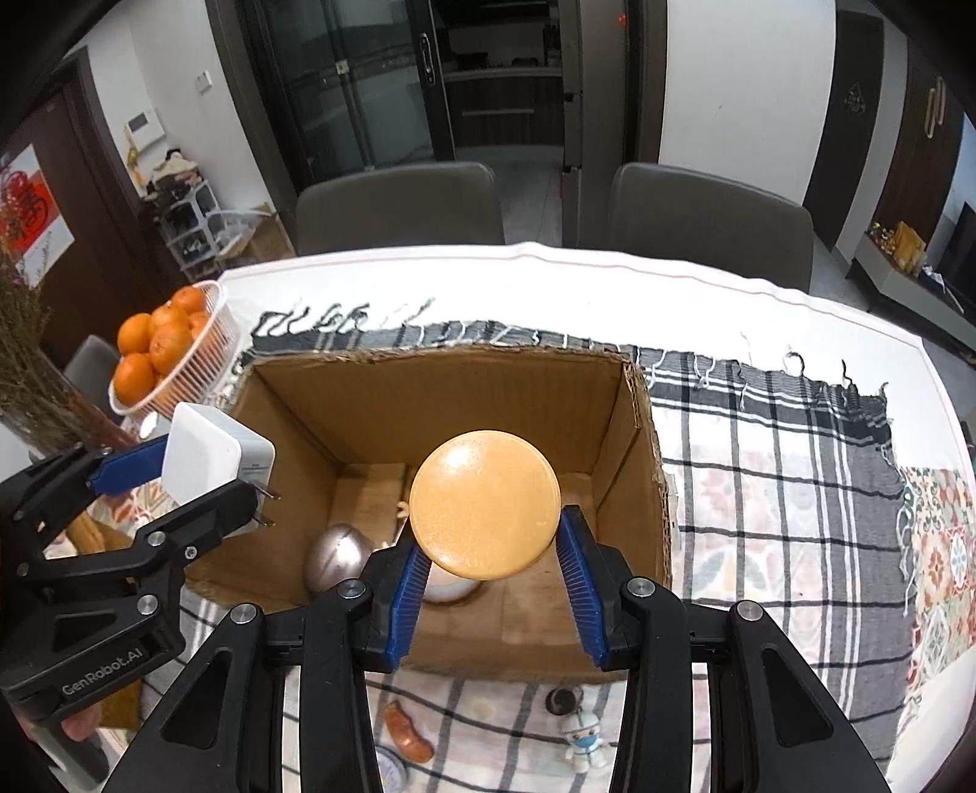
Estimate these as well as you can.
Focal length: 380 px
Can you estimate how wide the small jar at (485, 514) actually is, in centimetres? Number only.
3.9
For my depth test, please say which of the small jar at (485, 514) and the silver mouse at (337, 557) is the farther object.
silver mouse
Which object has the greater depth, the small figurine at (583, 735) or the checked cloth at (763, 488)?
checked cloth
